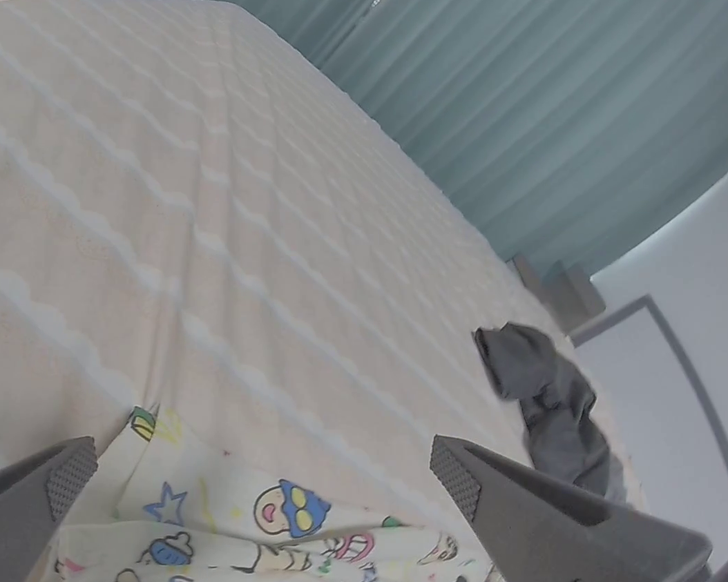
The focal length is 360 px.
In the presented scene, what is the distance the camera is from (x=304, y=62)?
3.149 ft

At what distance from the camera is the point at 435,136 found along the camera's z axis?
1.413 meters

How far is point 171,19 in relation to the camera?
0.474 m

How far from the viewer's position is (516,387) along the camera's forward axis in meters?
0.629

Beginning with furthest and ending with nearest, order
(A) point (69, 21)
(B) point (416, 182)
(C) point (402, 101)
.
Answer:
(C) point (402, 101)
(B) point (416, 182)
(A) point (69, 21)

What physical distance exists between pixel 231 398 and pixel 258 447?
37mm

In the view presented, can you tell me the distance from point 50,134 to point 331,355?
311 millimetres

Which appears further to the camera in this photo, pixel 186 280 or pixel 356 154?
pixel 356 154

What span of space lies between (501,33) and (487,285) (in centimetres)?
95.3

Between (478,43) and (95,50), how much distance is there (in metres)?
1.321

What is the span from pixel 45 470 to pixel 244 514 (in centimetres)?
14.6

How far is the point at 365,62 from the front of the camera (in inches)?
47.45

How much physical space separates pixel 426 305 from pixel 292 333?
1.026ft

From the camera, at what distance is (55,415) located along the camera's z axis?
128 mm

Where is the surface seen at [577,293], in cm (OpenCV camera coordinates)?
(115.2, 2.6, 186.5)

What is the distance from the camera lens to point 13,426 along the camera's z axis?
0.108 metres

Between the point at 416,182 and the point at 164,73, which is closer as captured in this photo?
the point at 164,73

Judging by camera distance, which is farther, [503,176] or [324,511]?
[503,176]

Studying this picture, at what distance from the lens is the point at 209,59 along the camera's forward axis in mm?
475

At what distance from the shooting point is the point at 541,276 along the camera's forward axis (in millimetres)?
1992

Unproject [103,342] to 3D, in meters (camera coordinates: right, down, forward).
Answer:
(-0.146, 0.032, 0.167)

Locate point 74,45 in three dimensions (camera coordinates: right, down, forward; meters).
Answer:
(-0.309, -0.283, 0.258)

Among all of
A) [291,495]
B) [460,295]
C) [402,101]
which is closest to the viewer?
[291,495]
